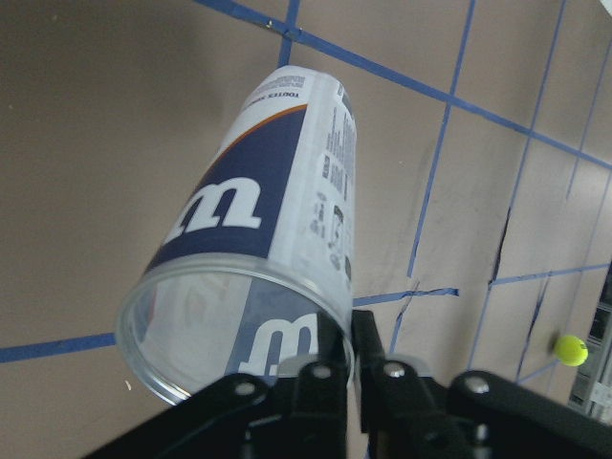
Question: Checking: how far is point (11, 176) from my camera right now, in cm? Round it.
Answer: 24 centimeters

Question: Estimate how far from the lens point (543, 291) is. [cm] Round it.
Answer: 96 centimeters

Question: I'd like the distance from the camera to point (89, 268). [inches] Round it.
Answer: 11 inches

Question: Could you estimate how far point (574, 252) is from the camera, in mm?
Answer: 1032 millimeters

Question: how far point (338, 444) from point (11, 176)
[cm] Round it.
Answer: 24 centimeters

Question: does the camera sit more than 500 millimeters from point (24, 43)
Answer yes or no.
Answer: no

